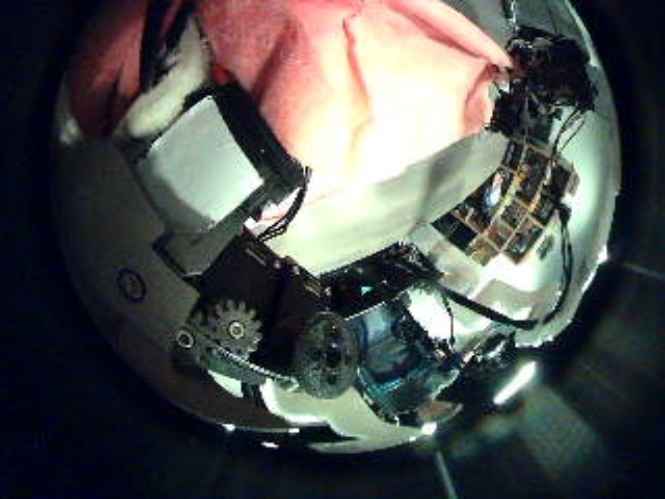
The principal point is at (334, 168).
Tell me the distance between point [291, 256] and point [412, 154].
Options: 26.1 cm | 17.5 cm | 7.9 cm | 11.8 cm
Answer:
26.1 cm
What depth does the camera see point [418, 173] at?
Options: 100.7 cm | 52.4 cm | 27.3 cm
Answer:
27.3 cm
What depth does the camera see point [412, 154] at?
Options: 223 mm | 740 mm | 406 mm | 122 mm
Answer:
223 mm
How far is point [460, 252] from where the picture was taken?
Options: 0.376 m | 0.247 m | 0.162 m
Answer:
0.376 m
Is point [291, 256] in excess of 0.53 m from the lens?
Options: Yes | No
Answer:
No
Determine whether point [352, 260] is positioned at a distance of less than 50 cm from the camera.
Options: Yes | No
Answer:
Yes
